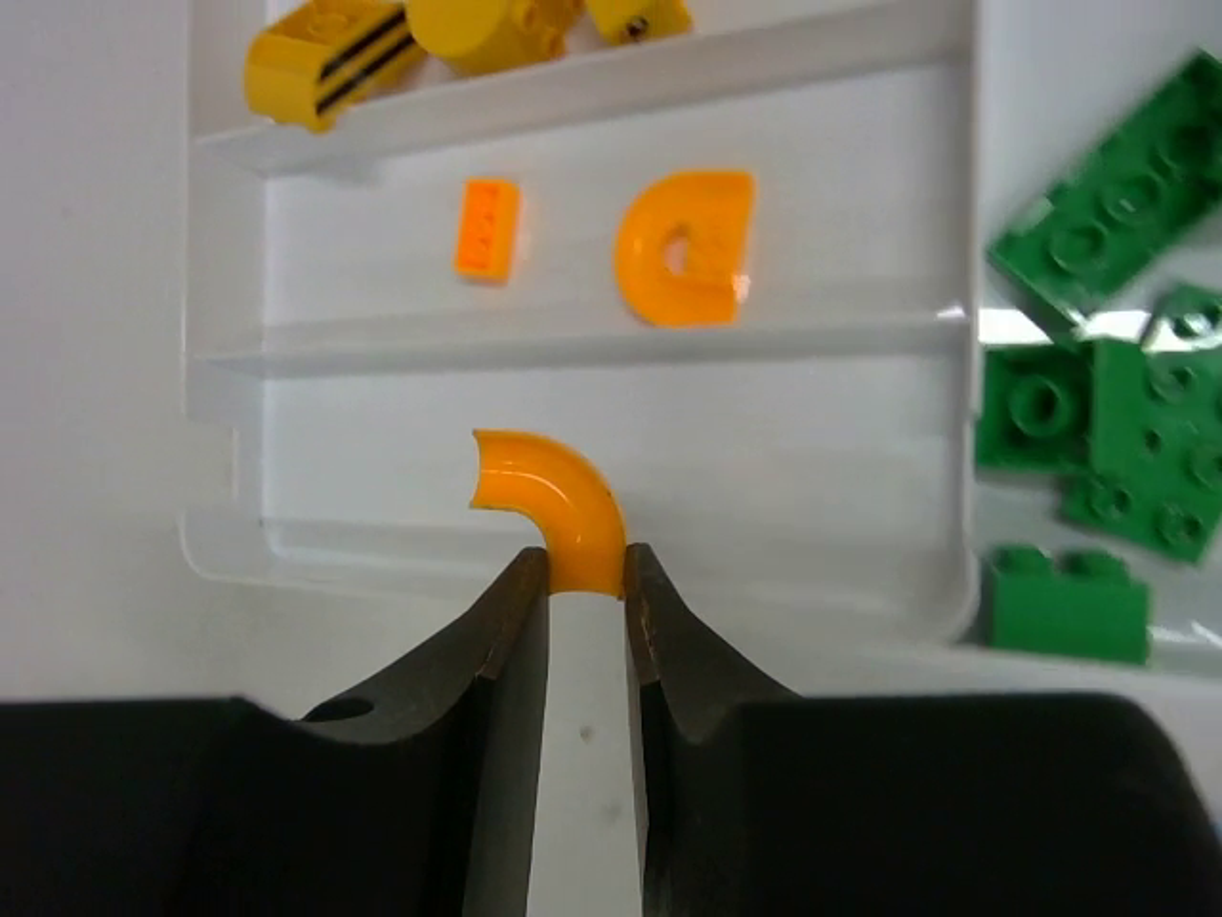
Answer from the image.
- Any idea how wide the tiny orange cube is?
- 2 cm
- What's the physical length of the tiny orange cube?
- 3 cm
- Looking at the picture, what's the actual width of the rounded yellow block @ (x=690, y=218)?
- 4 cm
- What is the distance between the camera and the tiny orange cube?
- 25 cm
